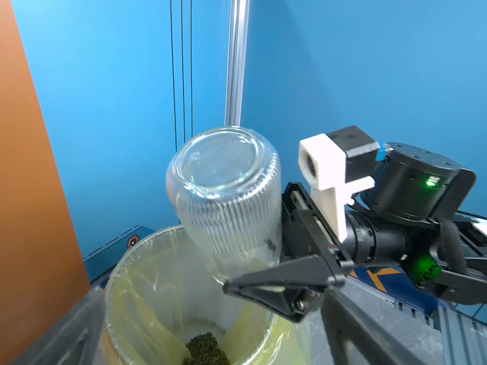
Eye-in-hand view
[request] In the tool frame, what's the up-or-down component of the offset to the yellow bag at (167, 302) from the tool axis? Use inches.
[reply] down 13.1 inches
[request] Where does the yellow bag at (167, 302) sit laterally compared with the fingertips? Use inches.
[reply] left 3.8 inches
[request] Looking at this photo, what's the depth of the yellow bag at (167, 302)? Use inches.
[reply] 17.8 inches
